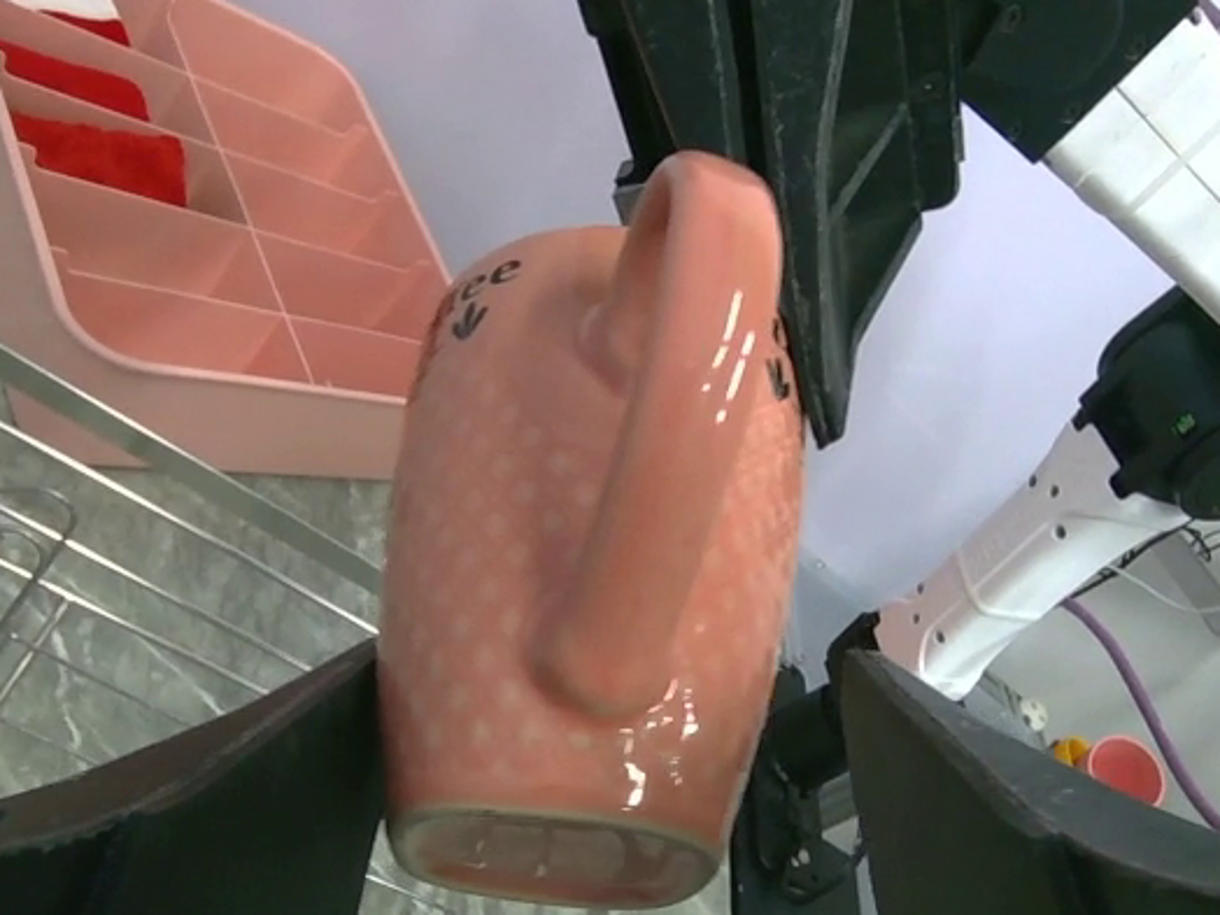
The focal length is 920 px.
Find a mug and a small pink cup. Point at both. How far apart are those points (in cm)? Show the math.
Mug: at (608, 562), depth ≈ 10.0 cm
Small pink cup: at (1116, 760), depth ≈ 91.3 cm
Difference in the image plane ≈ 50.9 cm
Depth difference = 91.3 - 10.0 = 81.3 cm
Straight-line distance = sqrt(difference in the image plane^2 + depth difference^2) = sqrt(50.9^2 + 81.3^2) = 95.9 cm
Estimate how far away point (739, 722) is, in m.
0.115
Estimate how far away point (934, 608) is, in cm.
54.6
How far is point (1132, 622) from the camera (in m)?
1.066
